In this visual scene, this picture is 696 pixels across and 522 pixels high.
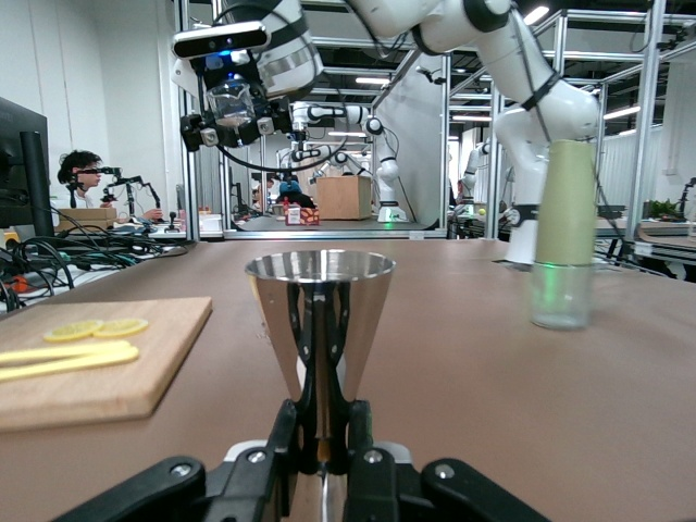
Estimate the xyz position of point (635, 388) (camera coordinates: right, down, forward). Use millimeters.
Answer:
(247, 107, 363)

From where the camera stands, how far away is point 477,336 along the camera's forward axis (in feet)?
1.66

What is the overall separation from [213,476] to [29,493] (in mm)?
200

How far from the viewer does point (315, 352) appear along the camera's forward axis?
12.0cm

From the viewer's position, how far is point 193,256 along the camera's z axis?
1.26m

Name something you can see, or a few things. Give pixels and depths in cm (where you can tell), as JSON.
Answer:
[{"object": "beaker", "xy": [231, 103]}, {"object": "bottle", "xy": [566, 233], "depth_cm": 51.4}, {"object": "jigger", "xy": [318, 325], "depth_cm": 11.6}, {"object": "board", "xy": [103, 364], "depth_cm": 36.7}]

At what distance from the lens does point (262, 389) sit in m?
0.36

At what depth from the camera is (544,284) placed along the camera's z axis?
0.54 meters

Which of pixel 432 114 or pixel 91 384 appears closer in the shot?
pixel 91 384

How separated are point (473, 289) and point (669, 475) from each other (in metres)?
0.53

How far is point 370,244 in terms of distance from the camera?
1.58 meters

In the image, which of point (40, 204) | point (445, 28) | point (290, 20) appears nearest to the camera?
point (290, 20)

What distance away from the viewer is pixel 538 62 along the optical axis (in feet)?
2.51

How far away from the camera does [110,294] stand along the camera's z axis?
29.38 inches

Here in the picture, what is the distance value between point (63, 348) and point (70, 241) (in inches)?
40.41

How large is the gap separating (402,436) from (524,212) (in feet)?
2.71

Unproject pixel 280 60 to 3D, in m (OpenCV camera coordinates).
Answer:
(-0.097, -0.279, 0.570)
